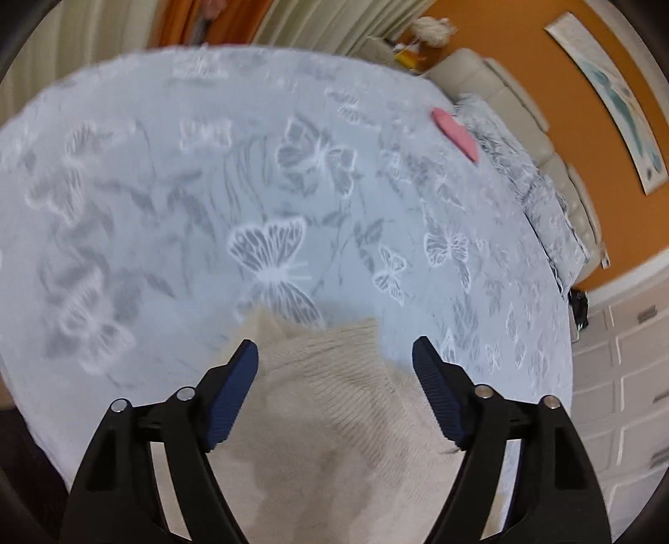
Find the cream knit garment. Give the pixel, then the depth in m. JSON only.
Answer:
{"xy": [335, 410], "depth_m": 0.190}

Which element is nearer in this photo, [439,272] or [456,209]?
[439,272]

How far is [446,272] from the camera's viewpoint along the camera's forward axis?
0.366 meters

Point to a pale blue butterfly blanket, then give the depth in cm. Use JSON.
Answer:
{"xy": [167, 188], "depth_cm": 18.7}

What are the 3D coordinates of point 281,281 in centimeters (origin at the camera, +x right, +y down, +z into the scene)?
(-4.4, 0.8, 21.7)

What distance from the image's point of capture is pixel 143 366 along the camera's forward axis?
13.4cm

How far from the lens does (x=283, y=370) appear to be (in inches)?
7.21

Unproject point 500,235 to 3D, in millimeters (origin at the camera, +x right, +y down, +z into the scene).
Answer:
(468, -102, 609)

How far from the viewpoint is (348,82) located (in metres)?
0.485

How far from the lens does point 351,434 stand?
0.188 meters

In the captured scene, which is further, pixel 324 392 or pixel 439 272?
pixel 439 272

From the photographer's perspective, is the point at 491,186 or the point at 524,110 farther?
the point at 524,110

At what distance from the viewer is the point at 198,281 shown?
0.178 metres

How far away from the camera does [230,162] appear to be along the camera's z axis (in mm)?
232

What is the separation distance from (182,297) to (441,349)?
292 millimetres

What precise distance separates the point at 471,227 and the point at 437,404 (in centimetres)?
51.4

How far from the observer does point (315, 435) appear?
17.5 cm

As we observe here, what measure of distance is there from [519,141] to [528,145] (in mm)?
69

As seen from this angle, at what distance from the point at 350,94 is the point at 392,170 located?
0.727 feet
